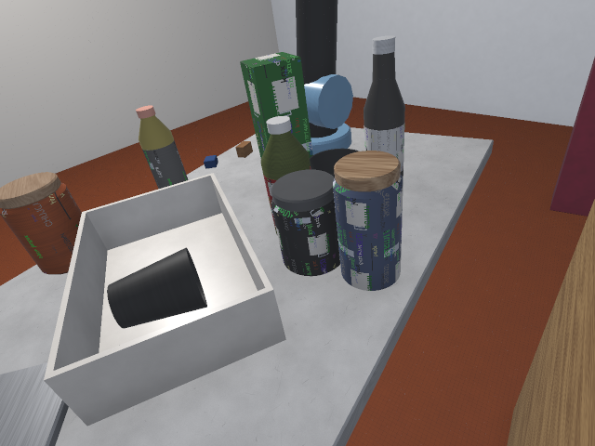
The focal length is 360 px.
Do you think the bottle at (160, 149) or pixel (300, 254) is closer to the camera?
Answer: pixel (300, 254)
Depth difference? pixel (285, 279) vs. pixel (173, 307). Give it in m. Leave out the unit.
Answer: 0.067
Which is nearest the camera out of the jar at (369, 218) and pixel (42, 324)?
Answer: jar at (369, 218)
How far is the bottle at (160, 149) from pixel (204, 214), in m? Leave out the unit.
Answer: 0.155
